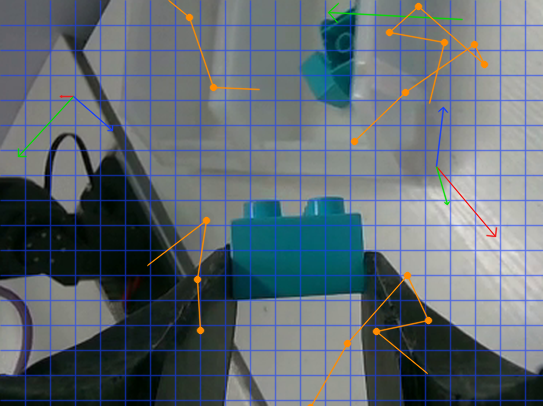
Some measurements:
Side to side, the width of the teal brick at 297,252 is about 1.9cm.
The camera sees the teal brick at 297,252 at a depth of 13.4cm.
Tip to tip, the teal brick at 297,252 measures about 3.1cm.
